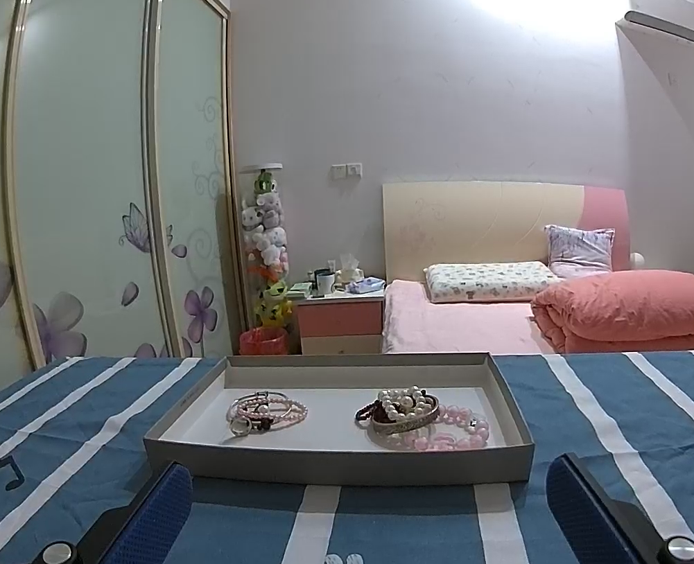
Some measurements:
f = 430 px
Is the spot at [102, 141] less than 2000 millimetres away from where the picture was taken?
Yes.
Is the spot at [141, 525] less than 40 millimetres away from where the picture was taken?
No.
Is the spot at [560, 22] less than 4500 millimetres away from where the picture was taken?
Yes.
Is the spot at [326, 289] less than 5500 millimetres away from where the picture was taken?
Yes.
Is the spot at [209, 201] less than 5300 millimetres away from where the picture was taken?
Yes.
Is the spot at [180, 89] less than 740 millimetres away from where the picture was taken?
No.
